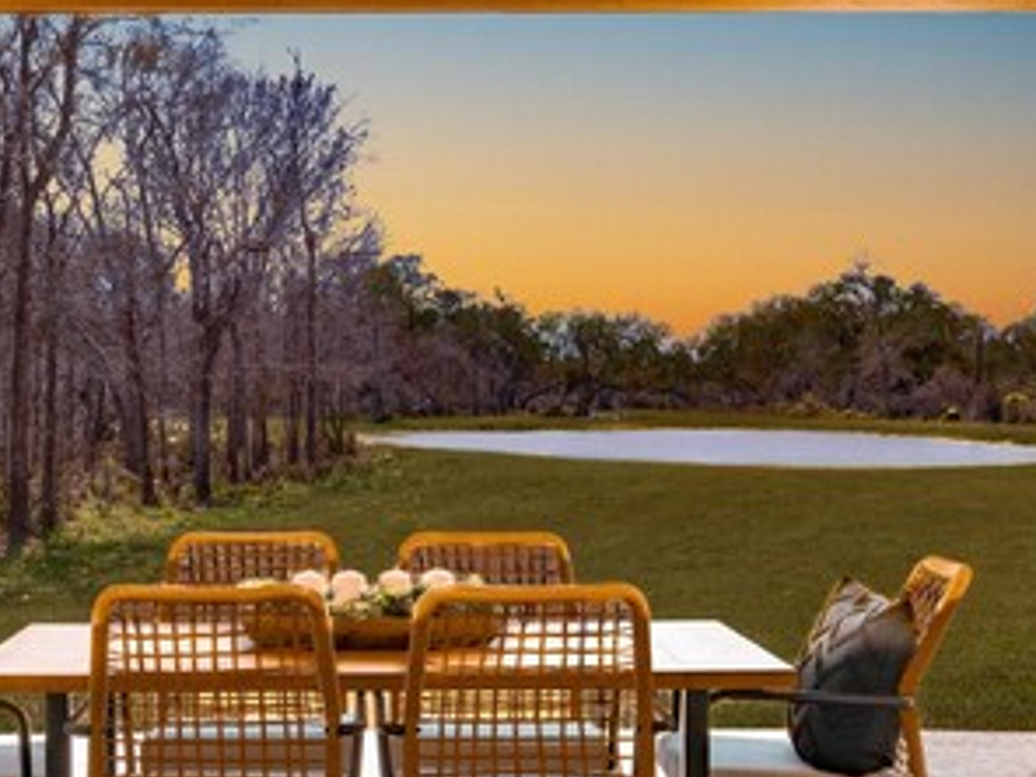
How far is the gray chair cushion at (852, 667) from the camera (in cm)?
430.1
